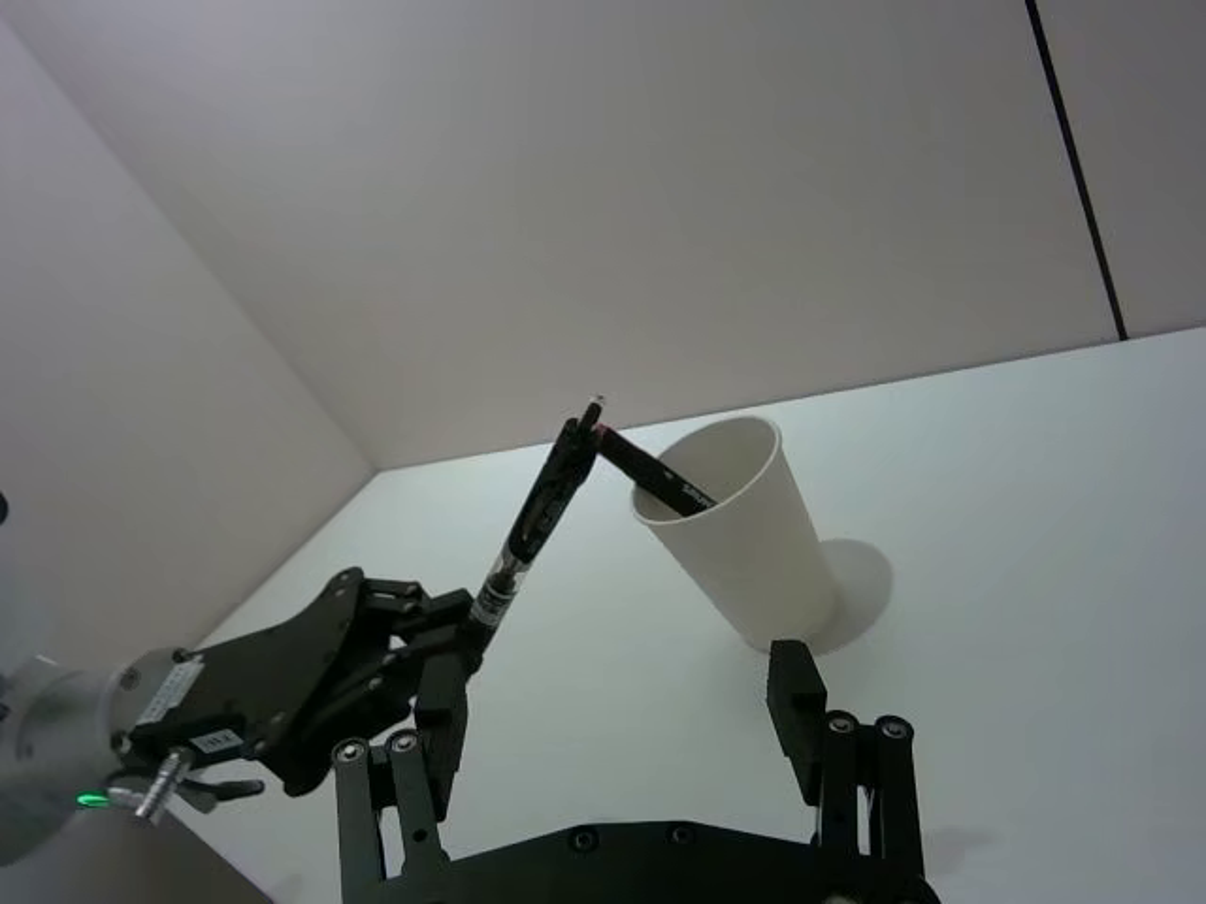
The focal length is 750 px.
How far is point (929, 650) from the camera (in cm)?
37.0
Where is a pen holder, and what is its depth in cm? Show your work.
Location: (750, 550)
Edge pixels: (677, 560), (807, 514)
Size in the image = √((807 - 677)² + (560 - 514)²) = 138 px
Physical size ≈ 7.2 cm
Distance from the camera = focal length × physical size / size in the image = 750 × 7.2 / 138 = 39.1 cm
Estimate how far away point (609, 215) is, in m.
0.61
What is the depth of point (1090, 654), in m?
0.33
